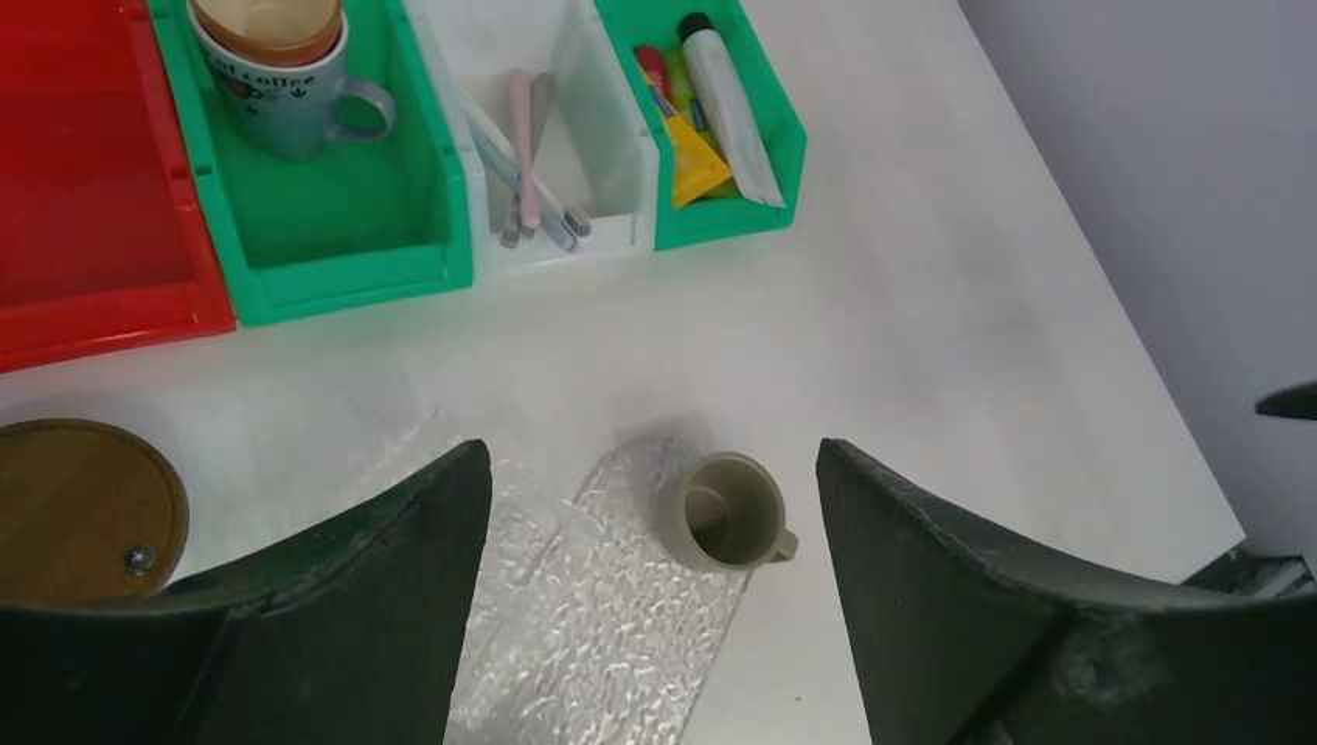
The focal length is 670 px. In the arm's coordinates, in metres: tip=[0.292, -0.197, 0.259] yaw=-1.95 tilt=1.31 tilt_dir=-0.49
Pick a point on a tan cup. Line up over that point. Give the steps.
Tan cup: pixel (281, 31)
Going straight down, the gripper lands at: (487, 578)
Error right in the image ≈ -0.132 m
Error up in the image ≈ 0.222 m
Image right, in the arm's axes = (cos(yaw), sin(yaw)) = (cos(-1.95), sin(-1.95)) = (-0.370, -0.929)
Image up, in the arm's axes = (-sin(yaw), cos(yaw)) = (0.929, -0.370)
Move = error right × image right + error up × image up = -0.132 × (-0.370, -0.929) + 0.222 × (0.929, -0.370) = (0.255, 0.040) m
Goal = tip + move = (0.292, -0.197) + (0.255, 0.040) = (0.547, -0.157) m
Distance to move = √(0.255² + 0.040²) = 0.258 m
Lined up before the move (within 0.02 m)? 0.258 ≥ 0.02, so no
